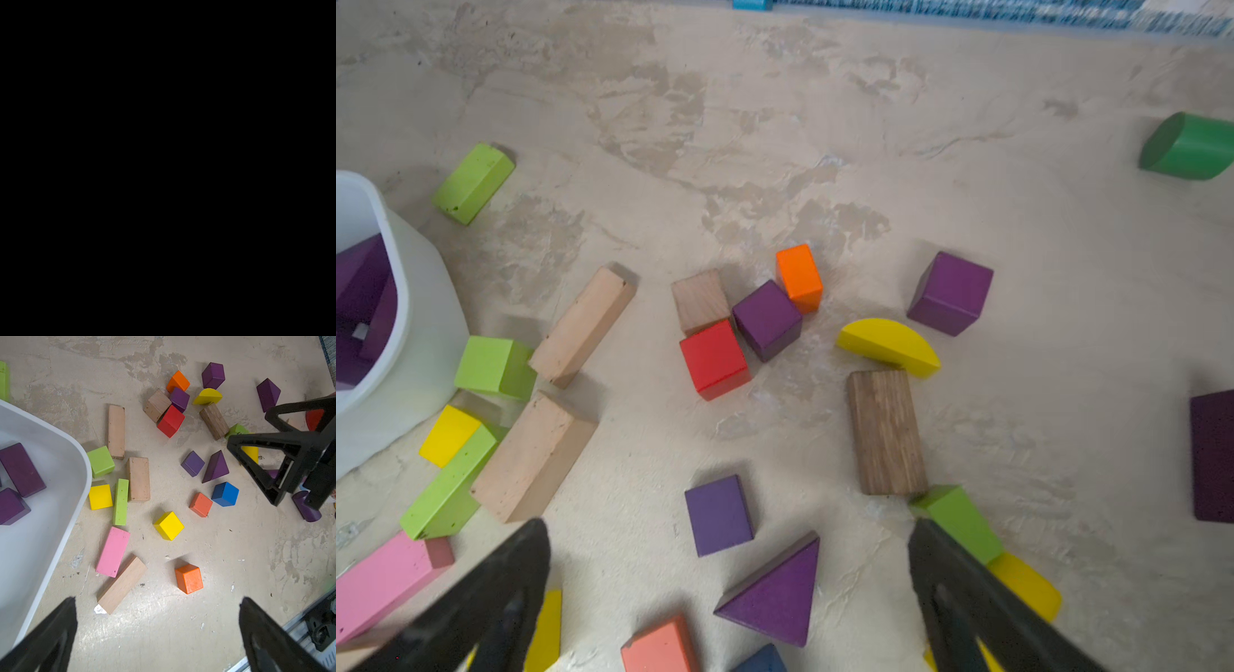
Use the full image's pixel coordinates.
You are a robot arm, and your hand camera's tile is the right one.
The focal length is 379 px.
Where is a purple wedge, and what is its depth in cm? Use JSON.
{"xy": [775, 593], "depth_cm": 17.0}
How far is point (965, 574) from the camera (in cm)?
7.6
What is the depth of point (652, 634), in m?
0.183
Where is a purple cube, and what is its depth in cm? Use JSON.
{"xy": [717, 516], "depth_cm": 19.5}
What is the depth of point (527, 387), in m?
0.242
